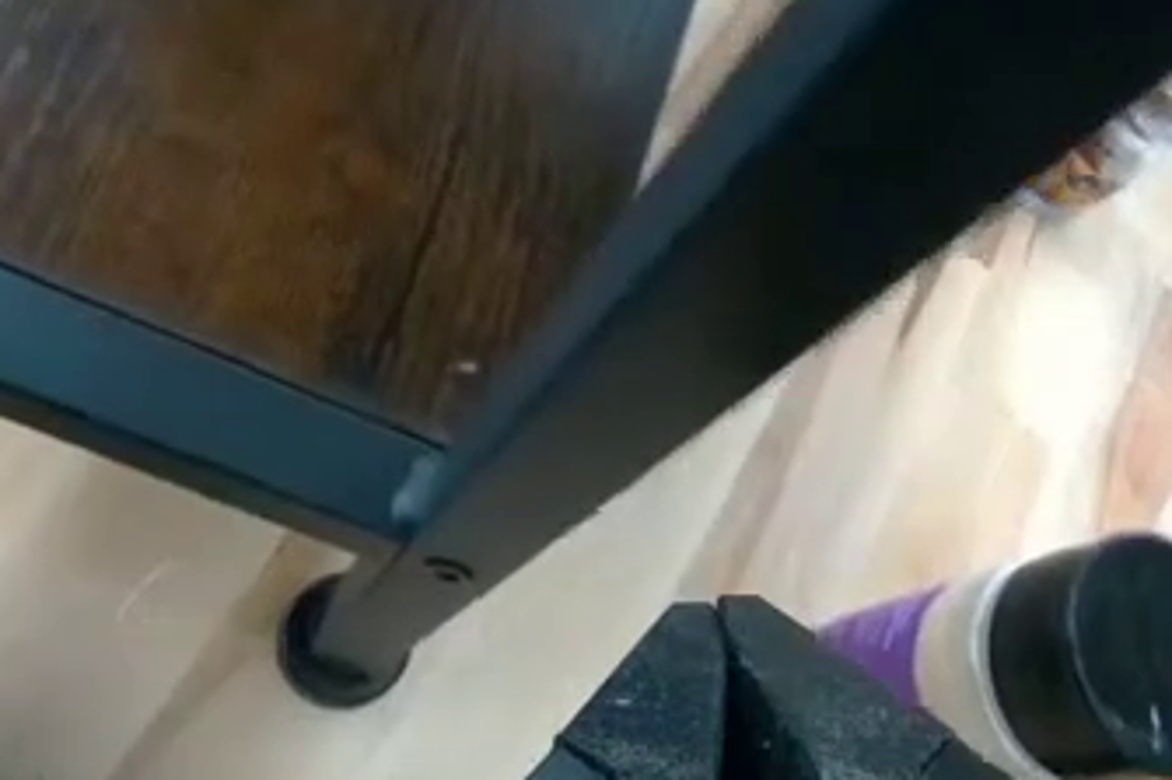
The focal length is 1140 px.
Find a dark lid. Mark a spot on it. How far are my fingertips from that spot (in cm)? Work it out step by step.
Where the fingertips would meet: at (704, 650), depth ~ 11.0 cm
Dark lid: at (1124, 669), depth ~ 19.2 cm
Forward = object depth - fingertip depth = 19.2 - 11.0 = 8.2 cm
Right of the fingertips ~ 7.9 cm
Down from the fingertips ~ 1.8 cm
Straight-line distance = sqrt(forward**2 + right**2 + down**2) = sqrt(8.2**2 + 7.9**2 + 1.8**2) = 11.5 cm
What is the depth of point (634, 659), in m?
0.090
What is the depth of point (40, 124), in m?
0.151
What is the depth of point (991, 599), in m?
0.212
